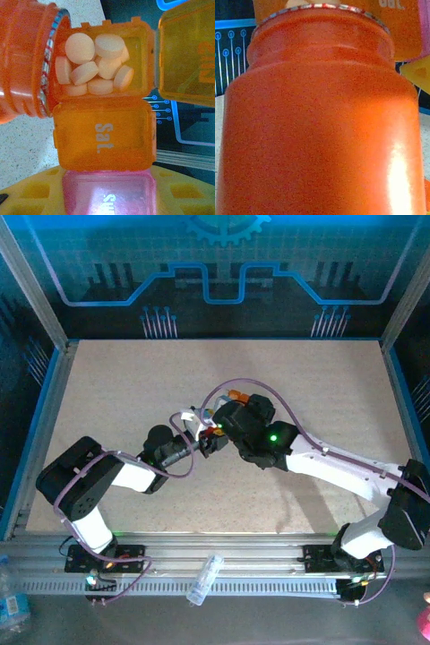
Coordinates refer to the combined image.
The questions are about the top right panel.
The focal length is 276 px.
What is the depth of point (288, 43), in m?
0.06
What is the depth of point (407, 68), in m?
0.11
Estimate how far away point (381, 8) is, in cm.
9.1
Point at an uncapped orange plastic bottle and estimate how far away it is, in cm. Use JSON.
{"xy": [321, 156], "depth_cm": 5.2}
